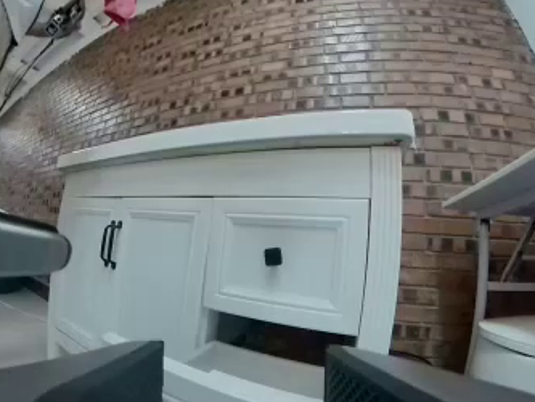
- what depth is the drawer located at column 283, row 261 at
[millimetres]
- ~411 millimeters.
- How much is the width of the drawer located at column 283, row 261? [millimetres]
- ~281 millimeters.
